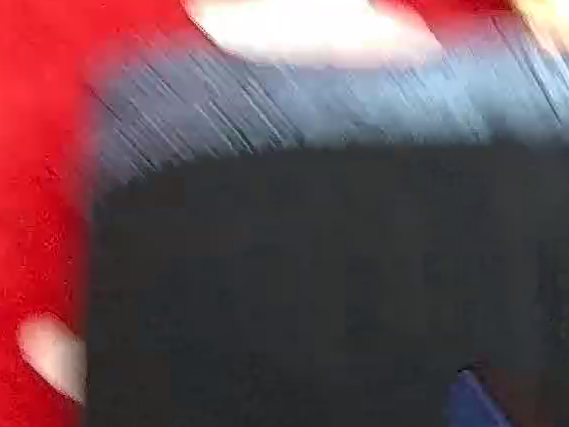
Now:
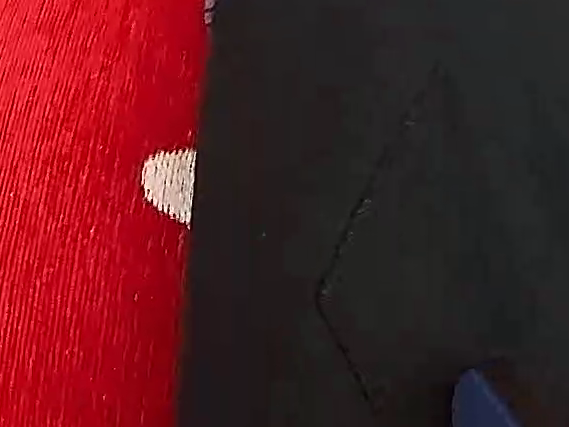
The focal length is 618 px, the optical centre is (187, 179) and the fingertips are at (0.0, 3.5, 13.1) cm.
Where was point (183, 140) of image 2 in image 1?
[67, 314]
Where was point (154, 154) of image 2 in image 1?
[42, 326]
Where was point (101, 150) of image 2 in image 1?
[1, 323]
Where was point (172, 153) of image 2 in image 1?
[57, 325]
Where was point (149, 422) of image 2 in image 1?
out of view
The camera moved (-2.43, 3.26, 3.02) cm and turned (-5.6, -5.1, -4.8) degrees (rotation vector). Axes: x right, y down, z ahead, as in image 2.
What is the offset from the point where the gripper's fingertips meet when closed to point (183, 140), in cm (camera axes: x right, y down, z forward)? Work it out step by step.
In image 1: (67, 314)
Lens distortion: small
Corrected for the turn = (67, 314) rotated by (5.6, 5.1, 4.8) degrees = (117, 243)
Shift in y = 243 - 140 = 103 px
Pixels from centre = 243 - 179 = 64 px
Depth = (focal length × move down - pixels from centre × move ahead) / shift = (618 × 3.26 - 64 × 3.02) / 103 = (2014.68 - 193.28) / 103 = 1821.4 / 103 = 17.7 cm
Right of the camera = (x - centre x) × depth / focal length = (183 - 187) × 17.7 / 618 = -0.1 cm
Down from the camera = (y - centre y) × depth / focal length = (140 - 179) × 17.7 / 618 = -1.1 cm
From the fingertips = (right, down, depth) - fingertips = (-0.1, -1.1, 17.7) - (0.0, 3.5, 13.1) = (-0.1, -4.6, 4.6) cm
Between the fingers? no
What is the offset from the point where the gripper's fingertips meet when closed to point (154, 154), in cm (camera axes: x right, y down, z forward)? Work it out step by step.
In image 1: (42, 326)
Lens distortion: small
Corrected for the turn = (42, 326) rotated by (5.6, 5.1, 4.8) degrees = (92, 252)
Shift in y = 252 - 154 = 98 px
Pixels from centre = 252 - 179 = 73 px
Depth = (focal length × move down - pixels from centre × move ahead) / shift = (618 × 3.26 - 73 × 3.02) / 98 = (2014.68 - 220.46) / 98 = 1794.22 / 98 = 18.3 cm
Right of the camera = (x - centre x) × depth / focal length = (154 - 187) × 18.3 / 618 = -1.0 cm
Down from the camera = (y - centre y) × depth / focal length = (154 - 179) × 18.3 / 618 = -0.7 cm
From the fingertips = (right, down, depth) - fingertips = (-1.0, -0.7, 18.3) - (0.0, 3.5, 13.1) = (-1.0, -4.2, 5.2) cm
Between the fingers? no
